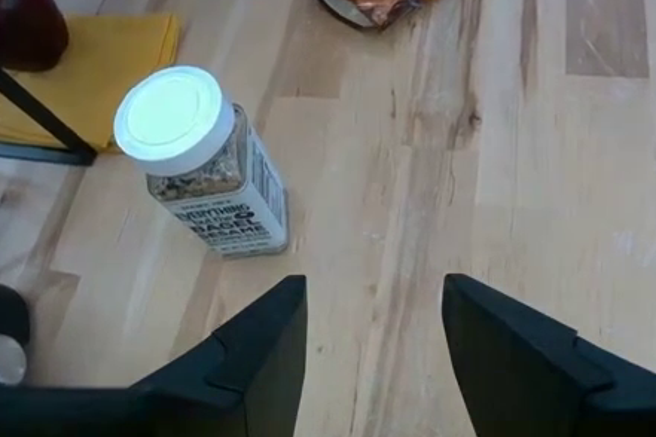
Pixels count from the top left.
Input: If the lens is focused on the red apple at pixel x=3, y=12, should I tell the photographer to turn the focus nearer or farther to sharpen the white-lidded jar at pixel x=197, y=161?
Output: nearer
Input: Leaving out the nearer of the red apple at pixel x=3, y=12 and the white-lidded jar at pixel x=197, y=161 to the camera, is the white-lidded jar at pixel x=197, y=161 the one left?
Output: no
Input: To decrease the gap between the white-lidded jar at pixel x=197, y=161 and the red apple at pixel x=3, y=12 by moving only the white-lidded jar at pixel x=197, y=161, do I sweep it left or right in the image?
Output: left
Input: Would it be wrong to say the gripper is to the left of the red apple at pixel x=3, y=12 in the wrist camera image?
Output: yes
Input: If you scatter-plot the objects' pixel coordinates on matplotlib's default y-up axes without inverting them, which of the red apple at pixel x=3, y=12 or the white-lidded jar at pixel x=197, y=161 is plotted higher?
Output: the white-lidded jar
